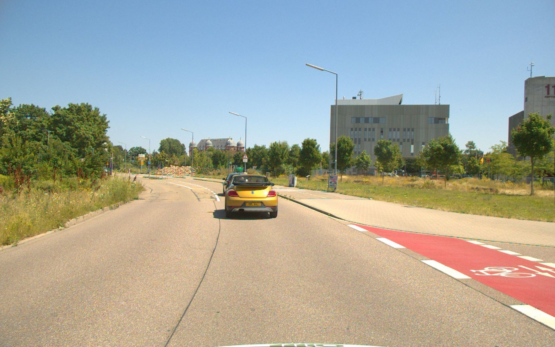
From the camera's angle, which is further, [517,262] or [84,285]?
[517,262]

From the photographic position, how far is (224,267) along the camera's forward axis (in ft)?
25.5

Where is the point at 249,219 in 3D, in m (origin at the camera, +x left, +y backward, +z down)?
(1.07, -15.46, 1.56)

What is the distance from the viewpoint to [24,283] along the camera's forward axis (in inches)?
263

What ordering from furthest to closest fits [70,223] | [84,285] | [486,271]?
[70,223]
[486,271]
[84,285]

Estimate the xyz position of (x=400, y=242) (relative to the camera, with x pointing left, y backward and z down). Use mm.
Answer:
(-2692, -10645, 1569)

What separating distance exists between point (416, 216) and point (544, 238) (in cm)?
515

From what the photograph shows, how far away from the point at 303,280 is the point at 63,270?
3.85 meters

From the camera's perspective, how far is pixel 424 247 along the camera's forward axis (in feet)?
33.0

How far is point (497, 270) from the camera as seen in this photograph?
24.7 ft

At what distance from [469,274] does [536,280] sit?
914 mm

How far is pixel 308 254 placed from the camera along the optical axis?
8.96 m

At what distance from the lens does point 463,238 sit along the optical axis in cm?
1131

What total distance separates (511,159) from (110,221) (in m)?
74.5

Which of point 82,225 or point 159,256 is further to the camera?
point 82,225

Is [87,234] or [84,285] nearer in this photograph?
[84,285]

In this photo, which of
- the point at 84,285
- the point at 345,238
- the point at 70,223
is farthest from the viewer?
the point at 70,223

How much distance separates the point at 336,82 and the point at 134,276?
2874cm

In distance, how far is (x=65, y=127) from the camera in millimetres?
62936

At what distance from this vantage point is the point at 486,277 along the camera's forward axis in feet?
23.3

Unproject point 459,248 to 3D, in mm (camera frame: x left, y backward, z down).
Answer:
(-3713, -9774, 1560)

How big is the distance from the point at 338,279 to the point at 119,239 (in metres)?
6.09

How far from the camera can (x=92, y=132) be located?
65706 millimetres
